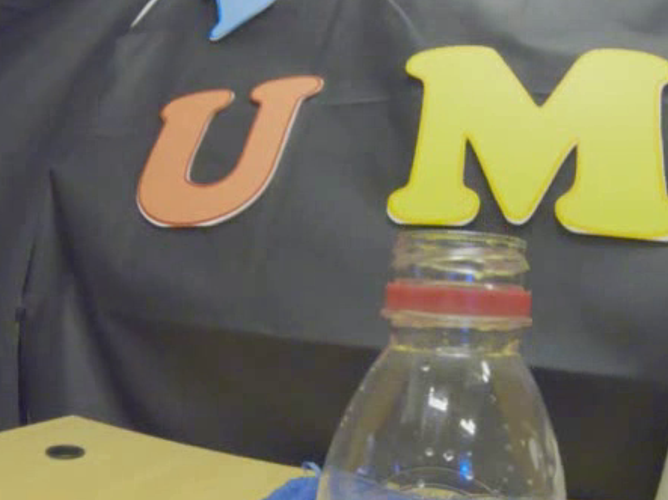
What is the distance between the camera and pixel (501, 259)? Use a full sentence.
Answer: Pixel (501, 259) sits 96mm from the camera.
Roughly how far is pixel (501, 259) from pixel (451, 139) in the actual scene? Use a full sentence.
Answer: The vector from pixel (501, 259) to pixel (451, 139) has a length of 541mm.
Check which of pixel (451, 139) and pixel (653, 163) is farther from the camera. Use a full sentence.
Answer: Comparing how far pixel (451, 139) and pixel (653, 163) are from the camera, the farther is pixel (451, 139).
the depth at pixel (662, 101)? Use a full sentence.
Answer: Pixel (662, 101) appears at a camera distance of 488mm.
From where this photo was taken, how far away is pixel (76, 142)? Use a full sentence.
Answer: From the viewpoint of this photo, pixel (76, 142) is 992mm away.
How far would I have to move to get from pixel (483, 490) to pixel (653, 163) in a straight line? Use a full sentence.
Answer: The real-world distance between pixel (483, 490) and pixel (653, 163) is approximately 548mm.
